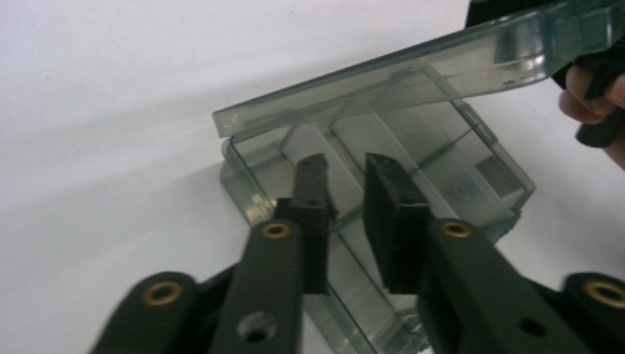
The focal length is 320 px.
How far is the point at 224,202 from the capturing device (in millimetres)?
183

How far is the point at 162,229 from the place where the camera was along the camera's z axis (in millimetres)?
163

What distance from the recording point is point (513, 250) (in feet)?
0.870

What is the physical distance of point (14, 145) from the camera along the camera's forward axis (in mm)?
153

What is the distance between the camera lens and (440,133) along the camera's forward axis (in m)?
0.231

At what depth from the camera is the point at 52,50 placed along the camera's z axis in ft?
0.596

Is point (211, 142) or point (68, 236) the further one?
point (211, 142)

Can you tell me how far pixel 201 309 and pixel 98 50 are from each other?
200mm

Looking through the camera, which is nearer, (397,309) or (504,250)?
(397,309)

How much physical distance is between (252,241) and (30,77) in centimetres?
18.3

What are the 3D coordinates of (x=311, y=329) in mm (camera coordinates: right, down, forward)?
(-1, 81, 170)

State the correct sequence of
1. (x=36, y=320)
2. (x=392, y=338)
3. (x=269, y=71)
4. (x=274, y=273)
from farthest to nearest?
(x=269, y=71)
(x=392, y=338)
(x=36, y=320)
(x=274, y=273)

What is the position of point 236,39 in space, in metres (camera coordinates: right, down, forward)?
(-0.059, -0.107, 0.246)

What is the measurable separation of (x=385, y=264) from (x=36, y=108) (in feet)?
0.624

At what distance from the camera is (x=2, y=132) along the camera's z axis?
0.154 m

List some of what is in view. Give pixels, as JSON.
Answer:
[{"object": "lid", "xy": [413, 81]}]

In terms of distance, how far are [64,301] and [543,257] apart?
0.338 meters

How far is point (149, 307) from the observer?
0.055 metres
